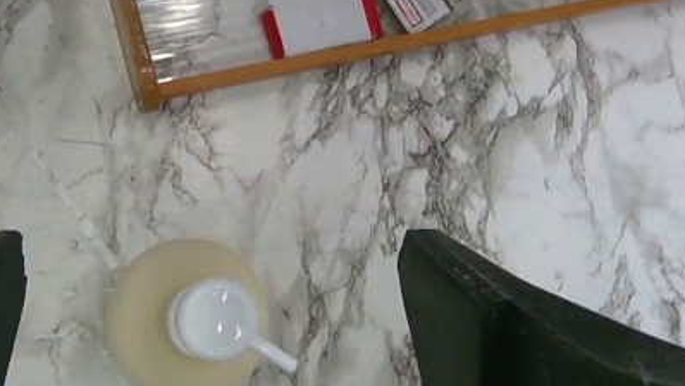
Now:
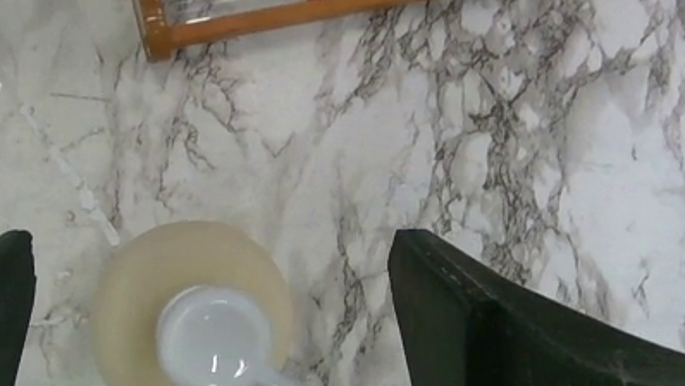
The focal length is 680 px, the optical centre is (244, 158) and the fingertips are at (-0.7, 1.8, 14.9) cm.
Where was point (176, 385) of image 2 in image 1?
[188, 354]
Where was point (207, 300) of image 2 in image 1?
[212, 286]
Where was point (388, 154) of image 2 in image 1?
[342, 187]
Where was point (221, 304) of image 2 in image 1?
[222, 289]
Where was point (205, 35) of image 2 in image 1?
[187, 89]
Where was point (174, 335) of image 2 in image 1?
[187, 313]
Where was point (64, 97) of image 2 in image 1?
[68, 142]
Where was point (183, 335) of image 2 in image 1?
[195, 311]
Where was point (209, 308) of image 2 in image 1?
[214, 292]
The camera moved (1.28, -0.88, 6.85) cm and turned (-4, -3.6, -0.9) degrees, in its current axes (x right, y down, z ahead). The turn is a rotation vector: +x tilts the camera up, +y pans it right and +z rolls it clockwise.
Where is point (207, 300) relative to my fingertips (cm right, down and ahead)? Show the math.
Same point in image 1: (212, 286)
Lens distortion: small
Corrected for the turn = (212, 286) rotated by (4, 3.6, 0.9) degrees = (253, 237)
Parallax in y = 237 - 300 = -63 px
Pixels from centre = 237 - 158 = 79 px
Depth = (focal length · move down - pixels from centre · move ahead) / parallax = (680 · (-0.88) - 79 · 6.85) / (-63) = (-598.4 - 541.15) / (-63) = -1139.55 / (-63) = 18.1 cm
Right of the camera = (x - centre x) · depth / focal length = (207 - 244) · 18.1 / 680 = -1.0 cm
Down from the camera = (y - centre y) · depth / focal length = (300 - 158) · 18.1 / 680 = 3.8 cm
Offset = (right, down, depth) - fingertips = (-1.0, 3.8, 18.1) - (-0.7, 1.8, 14.9) = (-0.3, 2.0, 3.2) cm
Between the fingers? no
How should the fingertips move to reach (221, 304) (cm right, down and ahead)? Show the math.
Same point in image 1: (222, 289)
Lens distortion: small
Corrected for the turn = (222, 289) rotated by (4, 3.6, 0.9) degrees = (263, 240)
Parallax in y = 240 - 304 = -64 px
Pixels from centre = 240 - 158 = 82 px
Depth = (focal length · move down - pixels from centre · move ahead) / parallax = (680 · (-0.88) - 82 · 6.85) / (-64) = (-598.4 - 561.7) / (-64) = -1160.1 / (-64) = 18.1 cm
Right of the camera = (x - centre x) · depth / focal length = (221 - 244) · 18.1 / 680 = -0.6 cm
Down from the camera = (y - centre y) · depth / focal length = (304 - 158) · 18.1 / 680 = 3.9 cm
Offset = (right, down, depth) - fingertips = (-0.6, 3.9, 18.1) - (-0.7, 1.8, 14.9) = (0.1, 2.1, 3.2) cm
Between the fingers? no
